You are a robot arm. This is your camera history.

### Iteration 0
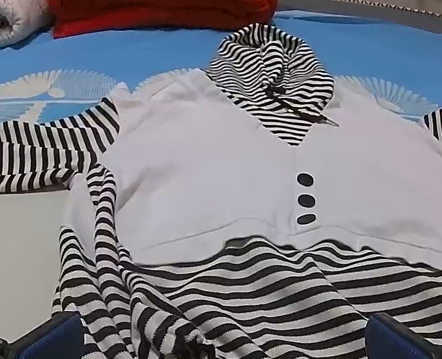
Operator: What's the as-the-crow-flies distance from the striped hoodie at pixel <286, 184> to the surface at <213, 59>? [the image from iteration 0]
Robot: It comes to 0.434 metres.

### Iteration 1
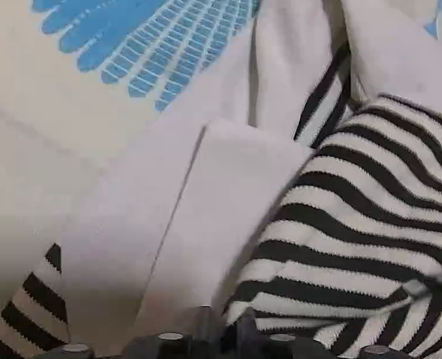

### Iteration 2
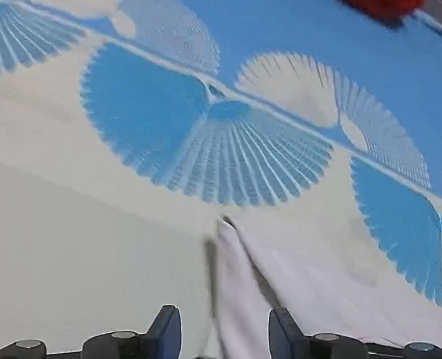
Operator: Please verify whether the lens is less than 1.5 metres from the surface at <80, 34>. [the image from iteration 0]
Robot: yes
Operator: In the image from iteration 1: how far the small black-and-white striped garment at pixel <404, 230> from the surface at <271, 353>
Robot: Somewhere around 0.101 metres.
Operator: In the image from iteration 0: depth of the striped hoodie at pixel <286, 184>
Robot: Somewhere near 0.507 metres.
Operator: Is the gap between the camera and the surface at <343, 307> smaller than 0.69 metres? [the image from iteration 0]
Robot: yes
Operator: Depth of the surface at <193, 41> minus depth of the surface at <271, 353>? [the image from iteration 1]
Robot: It's 0.096 metres farther away.
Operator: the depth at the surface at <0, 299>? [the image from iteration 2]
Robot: Estimated at 0.234 metres.
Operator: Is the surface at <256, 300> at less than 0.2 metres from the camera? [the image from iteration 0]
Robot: no
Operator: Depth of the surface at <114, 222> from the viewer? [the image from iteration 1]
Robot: Around 0.166 metres.
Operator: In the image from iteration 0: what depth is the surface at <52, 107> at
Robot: The surface at <52, 107> sits about 0.681 metres away.
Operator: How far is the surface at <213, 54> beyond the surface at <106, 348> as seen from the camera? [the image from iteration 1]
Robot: Looks like 0.045 metres.
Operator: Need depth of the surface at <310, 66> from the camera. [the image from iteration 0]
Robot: Somewhere near 0.778 metres.
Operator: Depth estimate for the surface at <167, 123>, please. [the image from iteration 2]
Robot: The camera is 0.382 metres from the surface at <167, 123>.
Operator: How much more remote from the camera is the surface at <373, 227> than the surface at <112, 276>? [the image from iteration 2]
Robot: 0.123 metres more distance.
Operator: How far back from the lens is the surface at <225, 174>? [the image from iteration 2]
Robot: Maybe 0.368 metres.
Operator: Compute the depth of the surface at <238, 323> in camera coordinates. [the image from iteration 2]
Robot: Roughly 0.276 metres.
